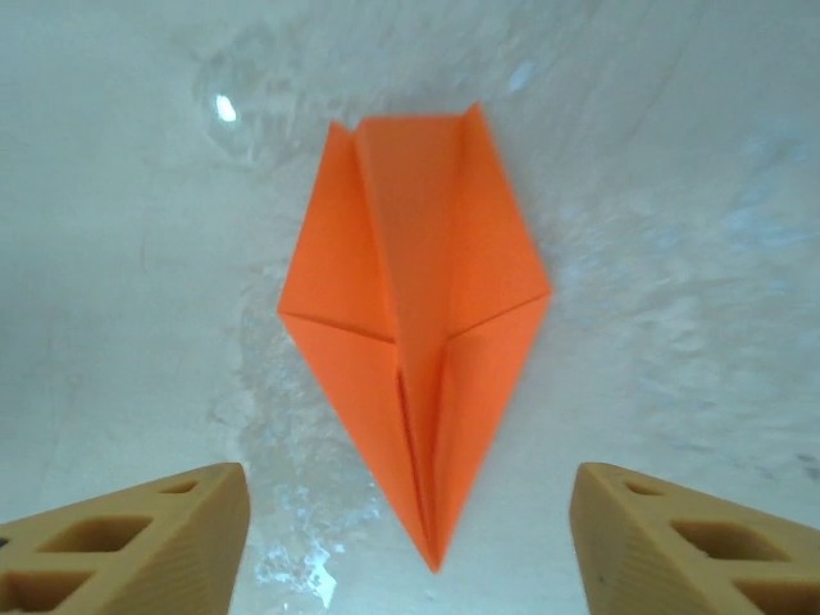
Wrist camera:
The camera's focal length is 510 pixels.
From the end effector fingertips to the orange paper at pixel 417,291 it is 0.13m.
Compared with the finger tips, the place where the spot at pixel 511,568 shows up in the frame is lower.
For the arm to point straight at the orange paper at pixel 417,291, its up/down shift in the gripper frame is 0.02m down.
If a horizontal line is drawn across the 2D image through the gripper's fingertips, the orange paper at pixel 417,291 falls above it.
